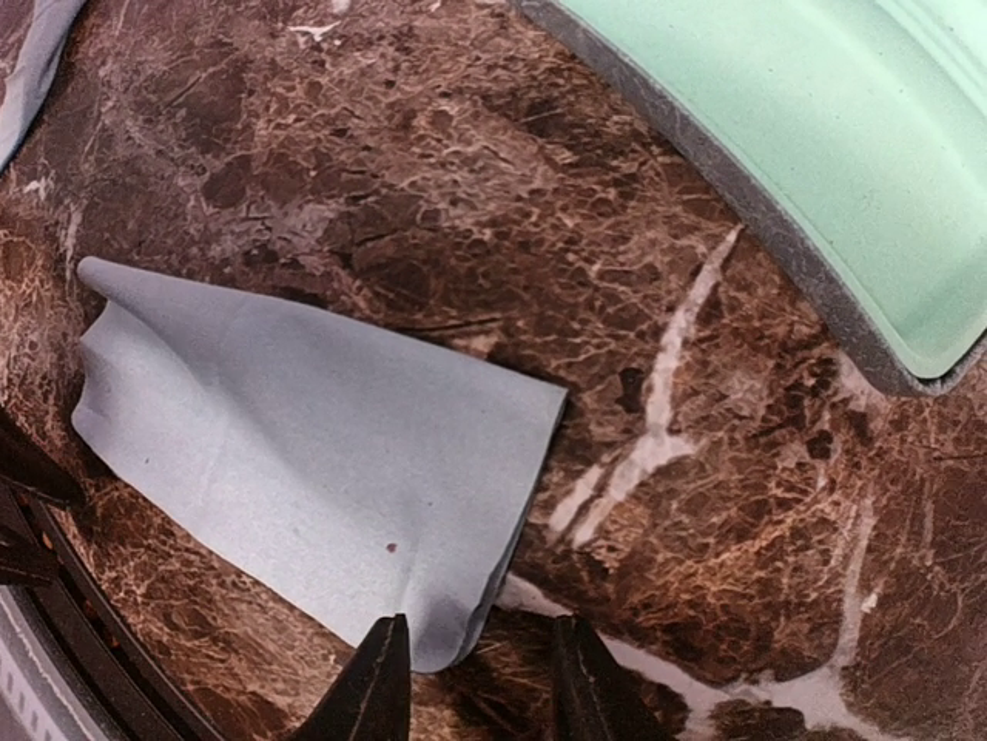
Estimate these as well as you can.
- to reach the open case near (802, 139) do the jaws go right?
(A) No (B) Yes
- B
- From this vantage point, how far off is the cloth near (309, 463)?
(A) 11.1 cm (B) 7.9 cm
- A
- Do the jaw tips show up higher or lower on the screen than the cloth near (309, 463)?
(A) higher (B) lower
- B
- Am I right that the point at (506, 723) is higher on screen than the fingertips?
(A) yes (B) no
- B
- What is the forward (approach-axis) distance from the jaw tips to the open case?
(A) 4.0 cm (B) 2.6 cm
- A
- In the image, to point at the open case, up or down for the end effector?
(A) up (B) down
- A
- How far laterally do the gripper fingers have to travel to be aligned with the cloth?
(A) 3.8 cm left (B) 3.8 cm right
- A
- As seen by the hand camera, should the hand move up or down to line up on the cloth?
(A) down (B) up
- B
